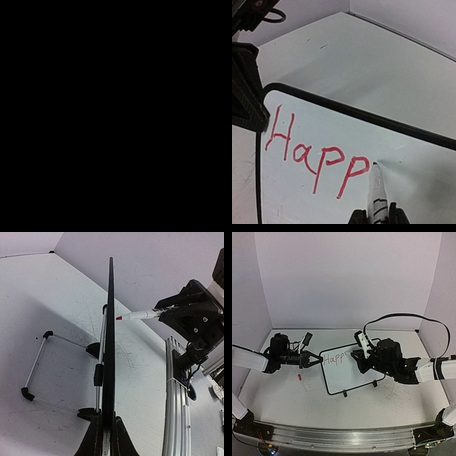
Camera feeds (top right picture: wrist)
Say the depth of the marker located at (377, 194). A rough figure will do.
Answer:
110 mm
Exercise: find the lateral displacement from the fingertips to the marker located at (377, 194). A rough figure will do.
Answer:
left: 2 mm
